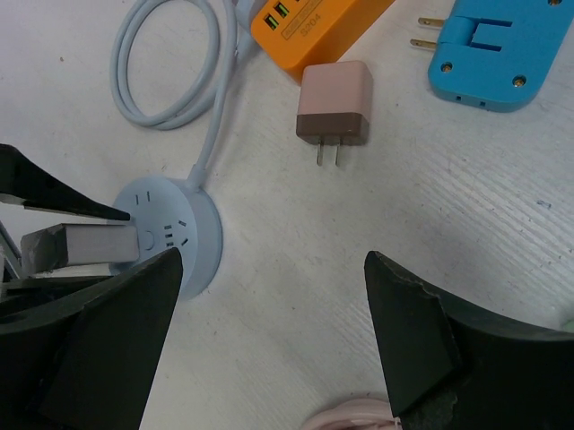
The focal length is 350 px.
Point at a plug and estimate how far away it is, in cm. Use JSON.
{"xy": [335, 100], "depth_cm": 20.6}
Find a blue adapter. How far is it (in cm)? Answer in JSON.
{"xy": [497, 47], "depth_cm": 17.9}
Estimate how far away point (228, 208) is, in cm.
27.0
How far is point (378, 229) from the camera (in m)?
0.219
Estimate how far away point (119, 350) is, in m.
0.096
